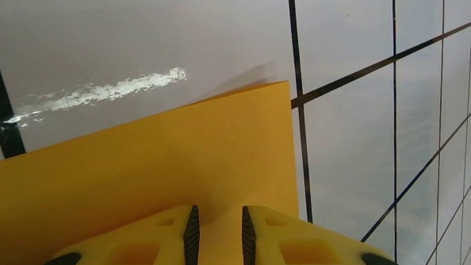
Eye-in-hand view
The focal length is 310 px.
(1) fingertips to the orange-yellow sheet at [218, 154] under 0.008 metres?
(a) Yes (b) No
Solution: (b) No
